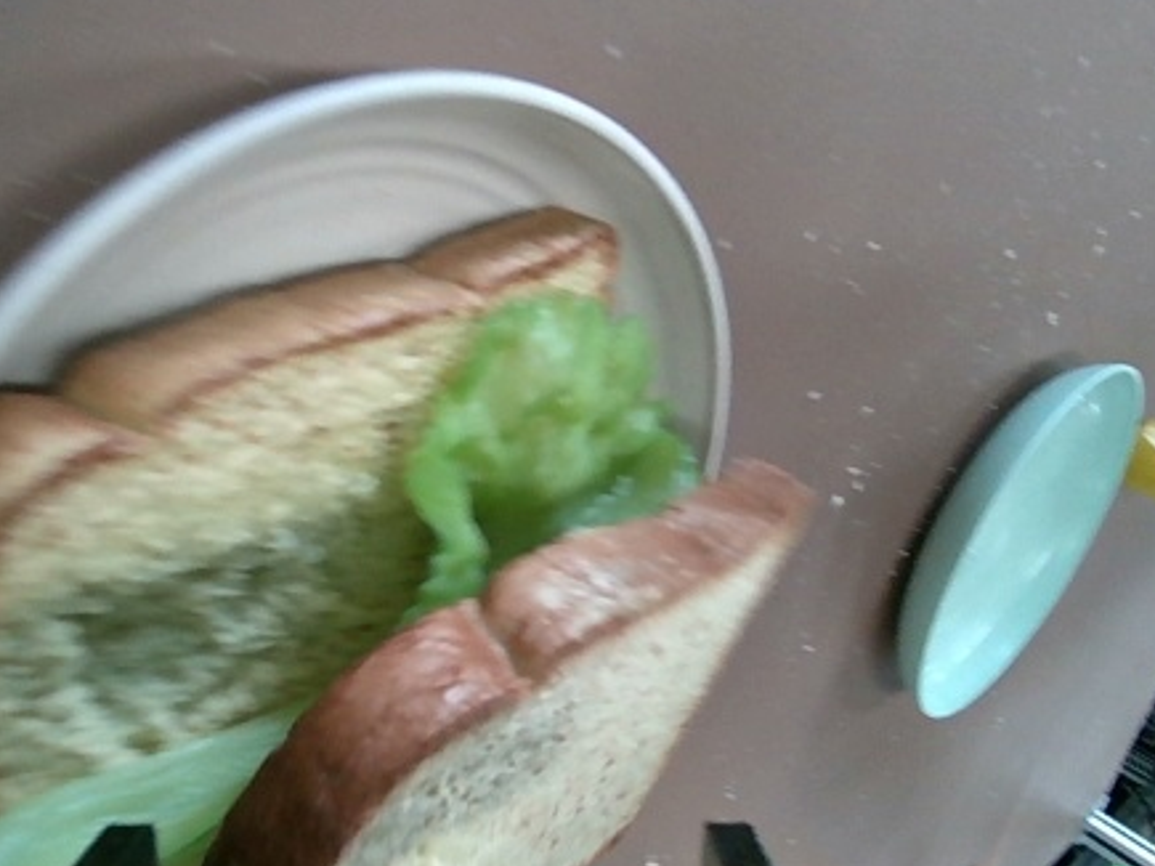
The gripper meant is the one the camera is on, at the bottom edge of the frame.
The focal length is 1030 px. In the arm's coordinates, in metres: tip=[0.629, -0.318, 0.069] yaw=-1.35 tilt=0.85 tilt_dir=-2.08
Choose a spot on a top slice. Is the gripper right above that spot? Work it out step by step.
Top slice: pixel (489, 798)
Where the gripper would land: (434, 854)
Gap right in the image ≈ 0.008 m
Gap up in the image ≈ 0.013 m
Image right, in the arm's axes = (cos(yaw), sin(yaw)) = (cos(-1.35), sin(-1.35)) = (0.219, -0.976)
Image up, in the arm's axes = (-sin(yaw), cos(yaw)) = (0.976, 0.219)
Move = gap right × image right + gap up × image up = 0.008 × (0.219, -0.976) + 0.013 × (0.976, 0.219) = (0.014, -0.005) m
Goal = tip + move = (0.629, -0.318) + (0.014, -0.005) = (0.643, -0.323) m
Distance to move = √(0.014² + (-0.005)²) = 0.015 m
Lined up (within 0.02 m)? 0.015 < 0.02, so yes
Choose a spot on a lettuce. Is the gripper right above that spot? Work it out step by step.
Lettuce: pixel (542, 426)
Where the gripper would land: (434, 854)
Gap right in the image ≈ 0.059 m
Gap up in the image ≈ 0.036 m
Image right, in the arm's axes = (cos(yaw), sin(yaw)) = (cos(-1.35), sin(-1.35)) = (0.219, -0.976)
Image up, in the arm's axes = (-sin(yaw), cos(yaw)) = (0.976, 0.219)
Move = gap right × image right + gap up × image up = 0.059 × (0.219, -0.976) + 0.036 × (0.976, 0.219) = (0.048, -0.050) m
Goal = tip + move = (0.629, -0.318) + (0.048, -0.050) = (0.677, -0.368) m
Distance to move = √(0.048² + (-0.050)²) = 0.069 m
Lined up (within 0.02 m)? 0.069 ≥ 0.02, so no
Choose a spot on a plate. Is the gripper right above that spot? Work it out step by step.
Plate: pixel (304, 147)
Where the gripper would land: (434, 854)
Gap right in the image ≈ 0.028 m, after correcting for the viewing angle (in raw pixels, the point is left of the landing spot)
Gap up in the image ≈ 0.092 m
Image right, in the arm's axes = (cos(yaw), sin(yaw)) = (cos(-1.35), sin(-1.35)) = (0.219, -0.976)
Image up, in the arm's axes = (-sin(yaw), cos(yaw)) = (0.976, 0.219)
Move = gap right × image right + gap up × image up = 0.028 × (0.219, -0.976) + 0.092 × (0.976, 0.219) = (0.096, -0.007) m
Goal = tip + move = (0.629, -0.318) + (0.096, -0.007) = (0.725, -0.325) m
Distance to move = √(0.096² + (-0.007)²) = 0.096 m
Lined up (within 0.02 m)? 0.096 ≥ 0.02, so no
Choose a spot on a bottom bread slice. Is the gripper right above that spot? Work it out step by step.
Bottom bread slice: pixel (171, 537)
Where the gripper would land: (434, 854)
Gap right in the image ≈ -0.013 m
Gap up in the image ≈ 0.044 m
Image right, in the arm's axes = (cos(yaw), sin(yaw)) = (cos(-1.35), sin(-1.35)) = (0.219, -0.976)
Image up, in the arm's axes = (-sin(yaw), cos(yaw)) = (0.976, 0.219)
Move = gap right × image right + gap up × image up = -0.013 × (0.219, -0.976) + 0.044 × (0.976, 0.219) = (0.040, 0.022) m
Goal = tip + move = (0.629, -0.318) + (0.040, 0.022) = (0.669, -0.296) m
Distance to move = √(0.040² + 0.022²) = 0.046 m
Lined up (within 0.02 m)? 0.046 ≥ 0.02, so no
